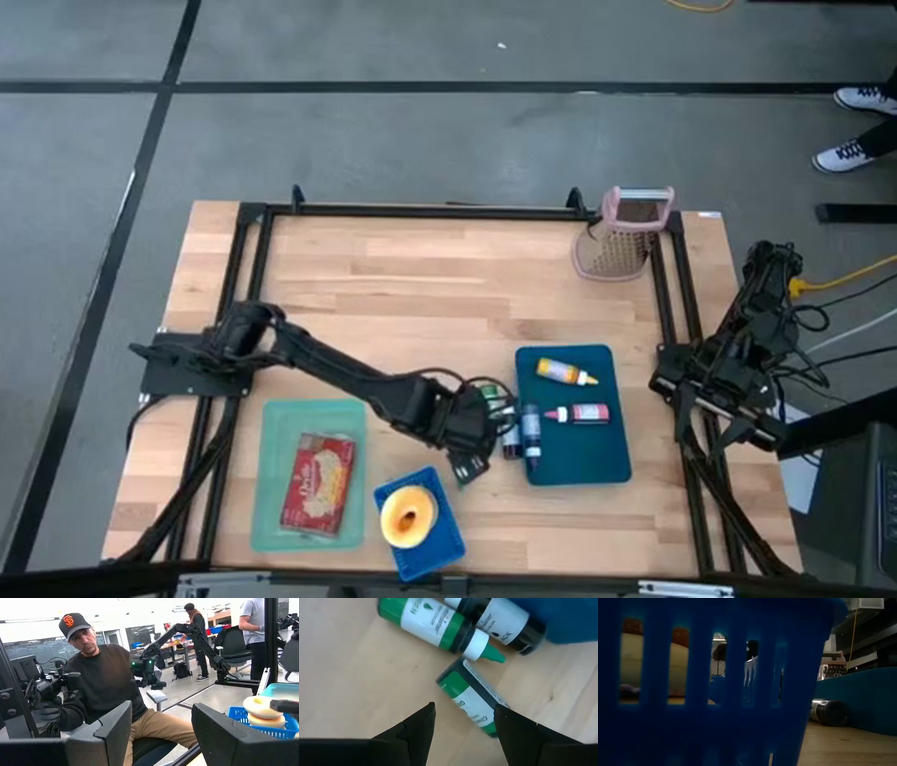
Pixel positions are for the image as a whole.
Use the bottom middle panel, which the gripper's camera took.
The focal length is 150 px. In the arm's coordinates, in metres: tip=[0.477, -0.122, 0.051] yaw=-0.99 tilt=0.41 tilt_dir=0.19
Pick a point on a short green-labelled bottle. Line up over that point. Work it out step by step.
Short green-labelled bottle: pixel (471, 701)
Where the gripper would land: (455, 705)
Gap right in the picture ≈ 0.012 m
Gap up in the picture ≈ 0.004 m
Picture right, in the arm's axes = (cos(yaw), sin(yaw)) = (cos(-0.99), sin(-0.99)) = (0.549, -0.836)
Picture up, in the arm's axes = (-sin(yaw), cos(yaw)) = (0.836, 0.549)
Move = gap right · picture right + gap up · picture up = 0.012 · (0.549, -0.836) + 0.004 · (0.836, 0.549) = (0.010, -0.008) m
Target = tip + move = (0.477, -0.122) + (0.010, -0.008) = (0.487, -0.130) m
Distance to move = √(0.010² + (-0.008)²) = 0.013 m
Lined up to begin with (within 0.02 m)? 0.013 < 0.02, so yes
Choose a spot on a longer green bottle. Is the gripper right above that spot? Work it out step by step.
Longer green bottle: pixel (435, 622)
Where the gripper would land: (455, 705)
Gap right in the picture ≈ -0.020 m
Gap up in the picture ≈ 0.070 m
Picture right, in the arm's axes = (cos(yaw), sin(yaw)) = (cos(-0.99), sin(-0.99)) = (0.549, -0.836)
Picture up, in the arm's axes = (-sin(yaw), cos(yaw)) = (0.836, 0.549)
Move = gap right · picture right + gap up · picture up = -0.020 · (0.549, -0.836) + 0.070 · (0.836, 0.549) = (0.048, 0.055) m
Target = tip + move = (0.477, -0.122) + (0.048, 0.055) = (0.525, -0.067) m
Distance to move = √(0.048² + 0.055²) = 0.073 m
Lined up (within 0.02 m)? 0.073 ≥ 0.02, so no
